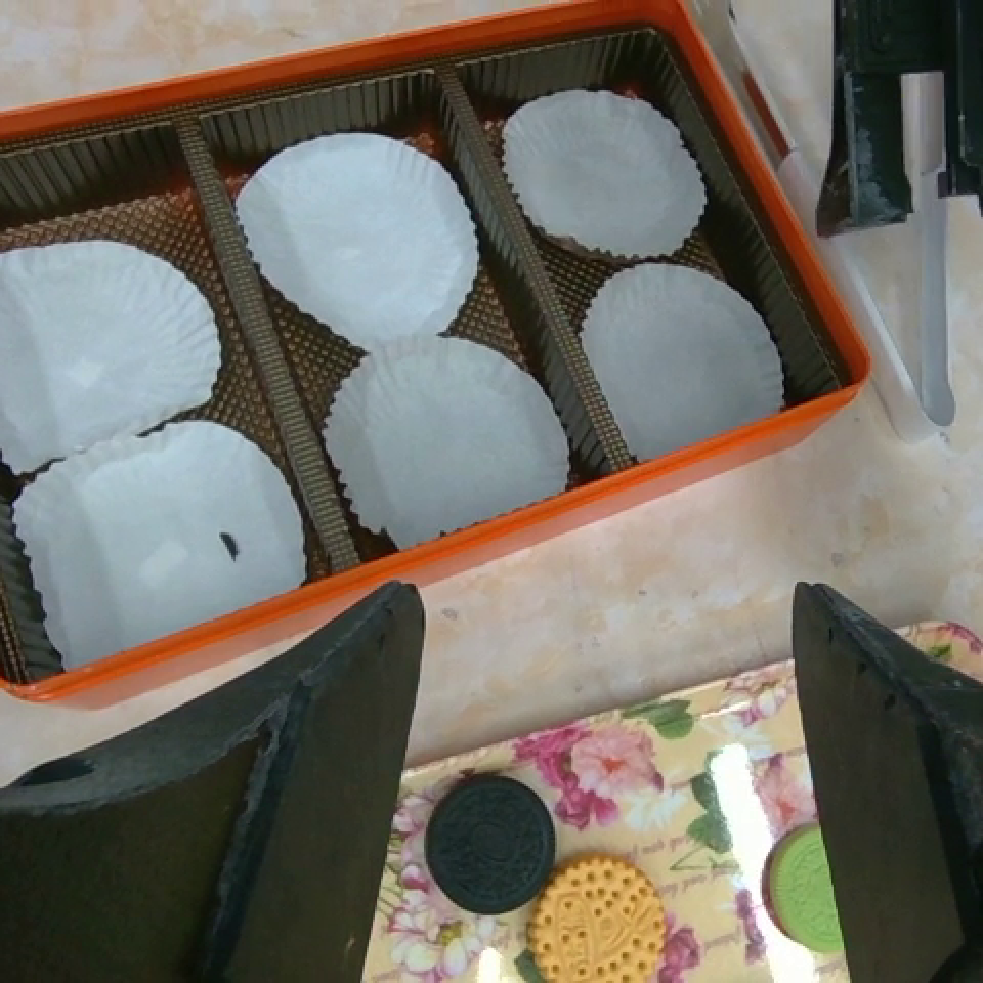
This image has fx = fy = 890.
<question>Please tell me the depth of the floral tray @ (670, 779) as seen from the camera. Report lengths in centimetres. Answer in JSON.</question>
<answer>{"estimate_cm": 33.9}</answer>
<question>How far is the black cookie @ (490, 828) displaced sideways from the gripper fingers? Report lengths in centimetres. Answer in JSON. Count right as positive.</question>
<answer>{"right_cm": -4.0}</answer>
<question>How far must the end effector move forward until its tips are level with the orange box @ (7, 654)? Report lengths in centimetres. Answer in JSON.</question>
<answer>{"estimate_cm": 5.3}</answer>
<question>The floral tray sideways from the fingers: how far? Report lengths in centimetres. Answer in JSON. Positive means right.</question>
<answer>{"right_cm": 2.5}</answer>
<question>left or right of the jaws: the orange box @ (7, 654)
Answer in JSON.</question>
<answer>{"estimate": "left"}</answer>
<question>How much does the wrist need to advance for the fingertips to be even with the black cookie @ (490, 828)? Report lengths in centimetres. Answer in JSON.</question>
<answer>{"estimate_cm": 2.9}</answer>
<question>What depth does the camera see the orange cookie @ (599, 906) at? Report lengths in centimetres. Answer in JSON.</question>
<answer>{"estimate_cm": 31.1}</answer>
